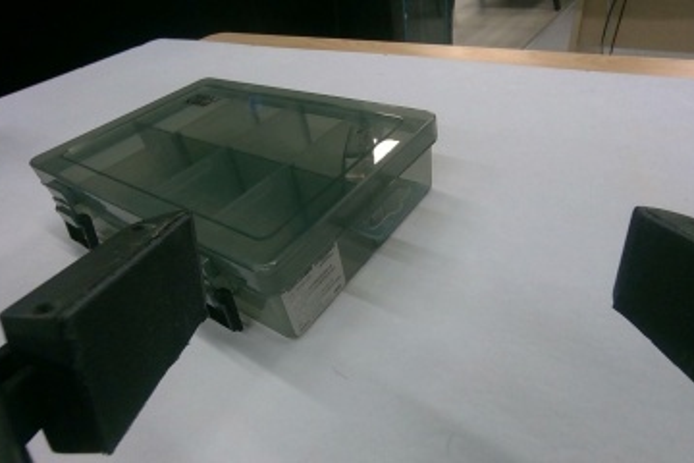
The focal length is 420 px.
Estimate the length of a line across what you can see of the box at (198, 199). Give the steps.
True span ~ 20.3 cm
Edges: (39, 176), (393, 229)
Apparent span = sqrt((393 - 39)**2 + (229 - 176)**2) = 358 px
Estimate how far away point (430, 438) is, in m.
0.14
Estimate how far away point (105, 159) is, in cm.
23.4
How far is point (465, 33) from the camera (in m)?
2.72
